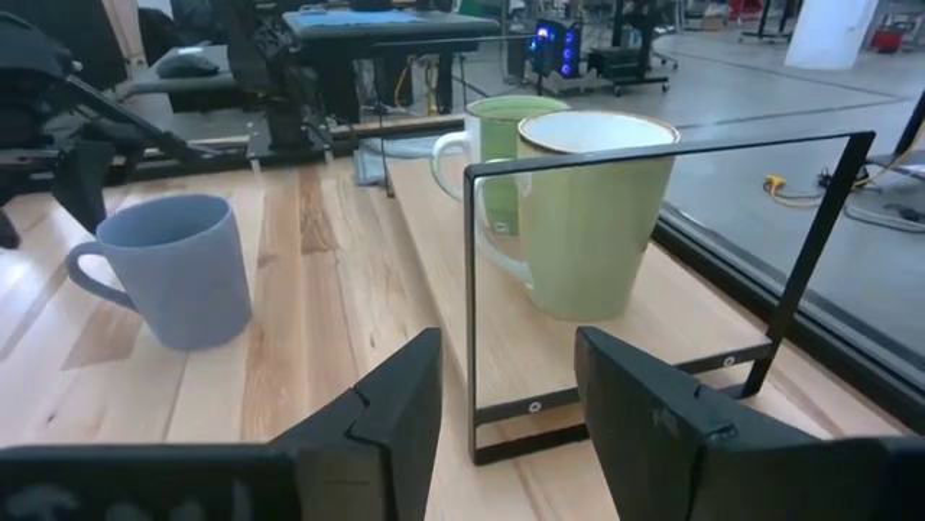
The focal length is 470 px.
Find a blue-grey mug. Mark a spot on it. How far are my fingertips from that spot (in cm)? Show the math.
Where the fingertips would meet: at (509, 342), depth ≈ 10.9 cm
Blue-grey mug: at (197, 320), depth ≈ 34.6 cm
Ahead = object depth - fingertip depth = 34.6 - 10.9 = 23.7 cm
Right of the fingertips ≈ -20.9 cm
Down from the fingertips ≈ 2.4 cm
Total distance = √(ahead² + right² + down²) = √(23.7² + (-20.9)² + 2.4²) = 31.7 cm
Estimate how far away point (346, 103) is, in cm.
98.0
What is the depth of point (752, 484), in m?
0.049
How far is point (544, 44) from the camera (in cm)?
463.2
